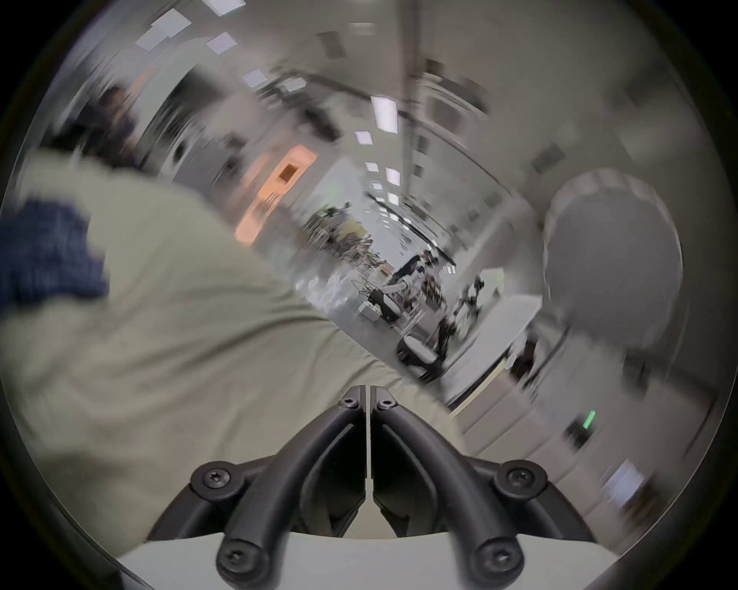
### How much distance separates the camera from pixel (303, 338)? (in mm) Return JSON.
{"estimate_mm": 685}

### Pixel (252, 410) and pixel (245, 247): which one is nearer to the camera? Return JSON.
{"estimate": "pixel (252, 410)"}

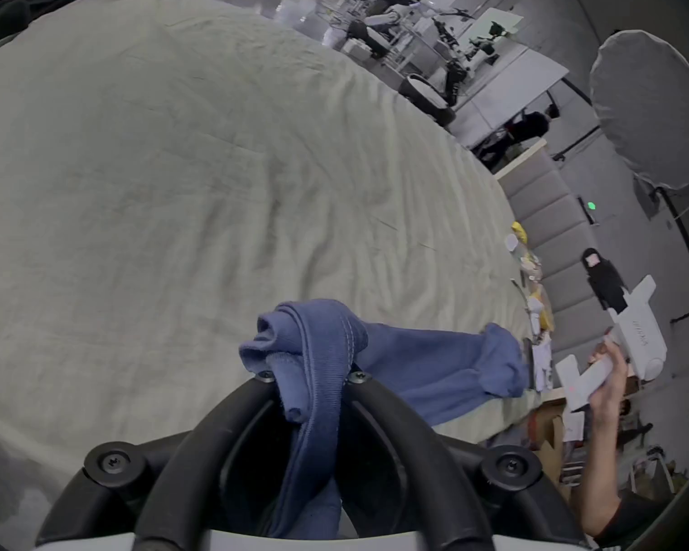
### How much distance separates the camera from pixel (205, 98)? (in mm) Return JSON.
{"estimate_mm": 286}

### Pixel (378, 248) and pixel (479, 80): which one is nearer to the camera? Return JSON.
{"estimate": "pixel (378, 248)"}

